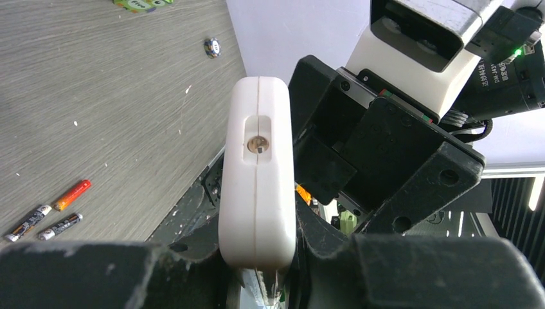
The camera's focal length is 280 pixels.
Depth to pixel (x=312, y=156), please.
185 mm
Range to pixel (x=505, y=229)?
3866 mm
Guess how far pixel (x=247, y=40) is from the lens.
766 mm
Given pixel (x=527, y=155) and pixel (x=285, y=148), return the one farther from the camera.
Pixel (x=527, y=155)
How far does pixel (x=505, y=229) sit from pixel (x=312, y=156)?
5024 mm
